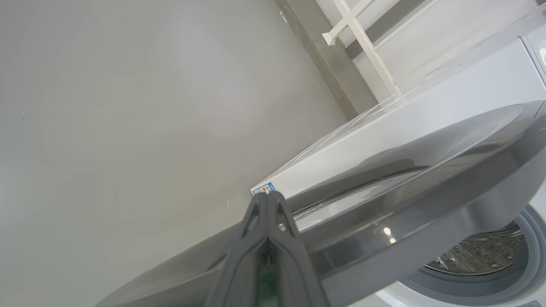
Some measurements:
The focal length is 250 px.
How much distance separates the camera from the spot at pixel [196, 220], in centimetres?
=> Close to 71 cm.
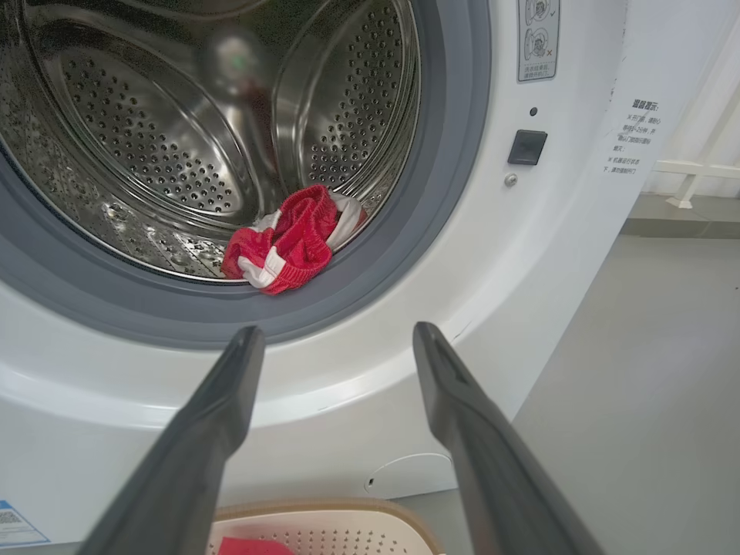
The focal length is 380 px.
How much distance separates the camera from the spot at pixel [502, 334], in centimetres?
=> Close to 34 cm.
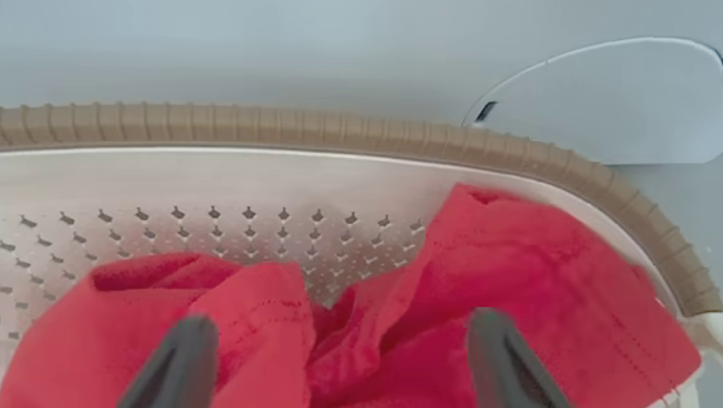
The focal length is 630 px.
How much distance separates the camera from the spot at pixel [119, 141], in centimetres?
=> Close to 22 cm.
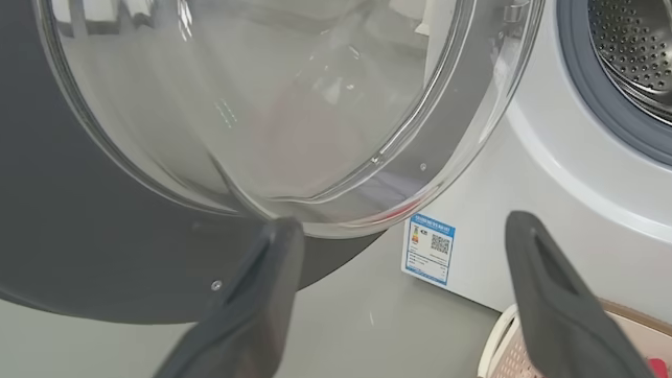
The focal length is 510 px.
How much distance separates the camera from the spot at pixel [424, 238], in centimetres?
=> Close to 68 cm.
